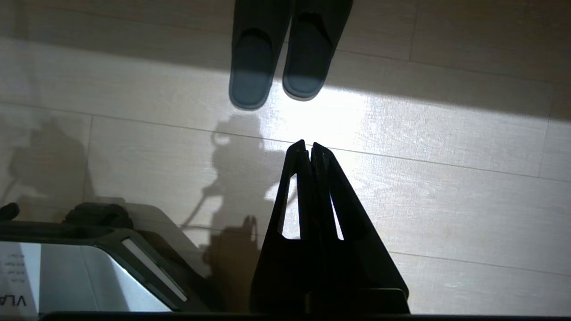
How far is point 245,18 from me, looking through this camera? 20.8 in.
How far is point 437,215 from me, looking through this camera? 23.1 in.
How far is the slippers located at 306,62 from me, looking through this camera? 21.5 in.
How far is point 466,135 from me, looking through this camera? 22.9 in.
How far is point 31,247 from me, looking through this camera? 12.9 in.
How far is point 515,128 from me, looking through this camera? 22.9 in.
